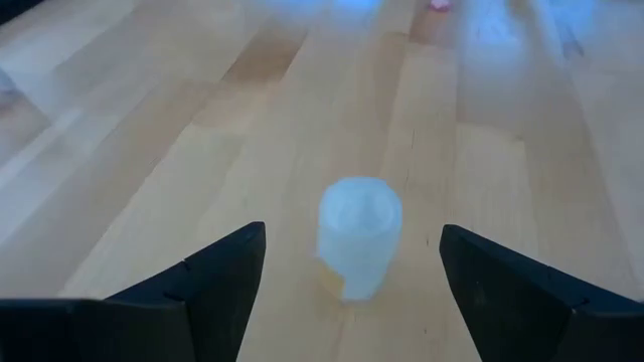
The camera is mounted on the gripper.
Of the point at (307, 80) and the point at (94, 253), which sits deeper in the scene?
Answer:
the point at (307, 80)
At what distance from the camera does the point at (146, 106) appear (centimetres)? Roughly is fine.
Answer:
25 cm
Estimate the camera's range to the point at (14, 191). Report lengths in centimetres. Roughly is fine.
Answer:
20 cm
Can you estimate how far the point at (146, 106) is from the point at (396, 312) (centimetres)? Roughly is fine.
Answer:
23 cm
